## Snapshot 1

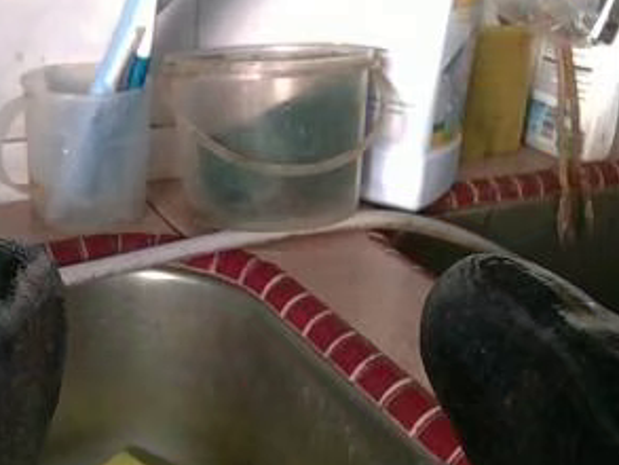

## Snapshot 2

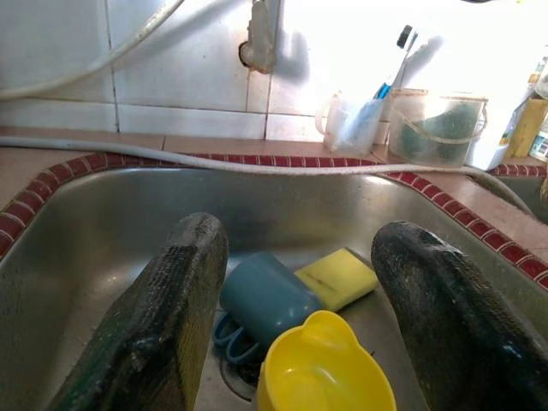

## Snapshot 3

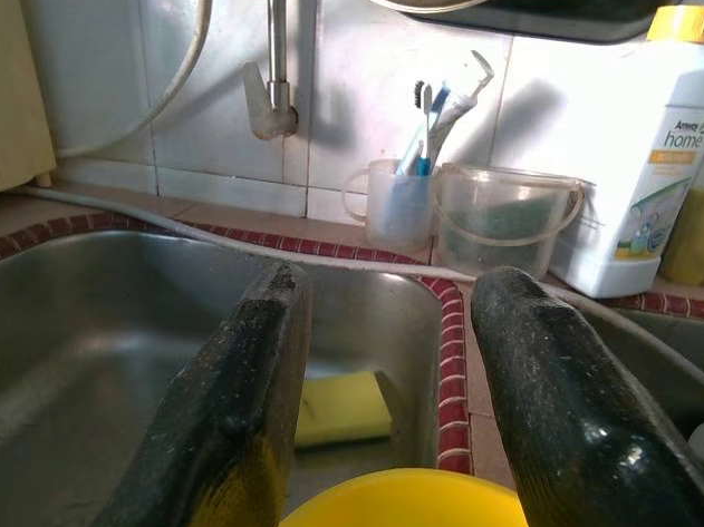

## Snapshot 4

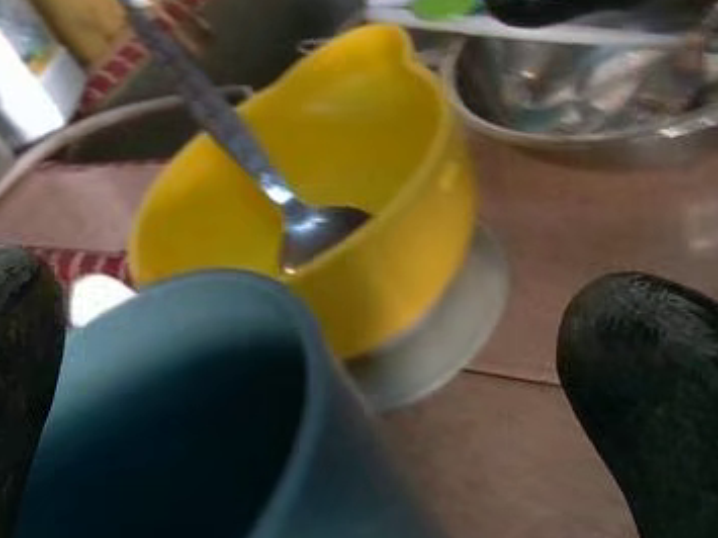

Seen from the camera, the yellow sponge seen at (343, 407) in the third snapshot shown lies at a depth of 43 cm.
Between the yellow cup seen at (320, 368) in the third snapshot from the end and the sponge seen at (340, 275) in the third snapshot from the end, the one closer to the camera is the yellow cup.
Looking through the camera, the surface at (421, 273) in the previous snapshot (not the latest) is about 41 cm away.
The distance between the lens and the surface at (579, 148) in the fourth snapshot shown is 26 cm.
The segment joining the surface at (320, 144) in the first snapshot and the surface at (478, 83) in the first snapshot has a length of 21 cm.
